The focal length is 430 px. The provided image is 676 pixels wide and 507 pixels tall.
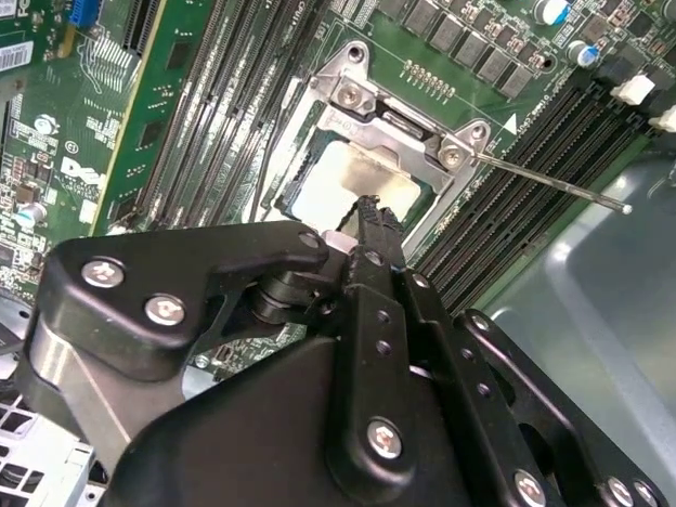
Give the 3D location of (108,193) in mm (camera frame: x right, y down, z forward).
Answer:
(-80, -21, 149)

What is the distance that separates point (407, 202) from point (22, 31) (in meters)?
0.137

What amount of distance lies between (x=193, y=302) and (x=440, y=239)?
0.462 feet

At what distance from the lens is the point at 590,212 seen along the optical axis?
185 mm

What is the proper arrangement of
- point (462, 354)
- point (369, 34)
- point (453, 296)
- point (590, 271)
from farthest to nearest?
1. point (453, 296)
2. point (590, 271)
3. point (369, 34)
4. point (462, 354)

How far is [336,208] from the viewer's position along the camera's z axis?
7.06 inches

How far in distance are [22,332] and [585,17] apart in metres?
0.306

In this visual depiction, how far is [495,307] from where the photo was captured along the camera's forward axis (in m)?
0.213

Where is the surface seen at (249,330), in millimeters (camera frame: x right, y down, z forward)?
(-21, 19, 104)

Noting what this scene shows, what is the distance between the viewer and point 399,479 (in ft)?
0.192

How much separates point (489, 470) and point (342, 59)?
136mm

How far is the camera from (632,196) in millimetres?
173

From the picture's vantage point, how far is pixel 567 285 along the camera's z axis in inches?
7.16

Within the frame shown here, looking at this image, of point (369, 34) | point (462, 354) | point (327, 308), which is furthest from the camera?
point (369, 34)

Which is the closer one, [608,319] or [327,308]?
[327,308]

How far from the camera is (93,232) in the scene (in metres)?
0.156

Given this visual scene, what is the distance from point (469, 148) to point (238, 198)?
0.317 ft

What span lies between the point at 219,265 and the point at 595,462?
8.3 cm

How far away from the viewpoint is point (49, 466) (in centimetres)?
23.0

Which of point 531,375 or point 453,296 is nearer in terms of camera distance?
point 531,375

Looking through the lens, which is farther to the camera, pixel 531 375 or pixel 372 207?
pixel 372 207

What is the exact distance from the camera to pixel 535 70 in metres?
0.154

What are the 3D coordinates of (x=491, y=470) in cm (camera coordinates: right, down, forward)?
(2.4, 3.4, 6.6)
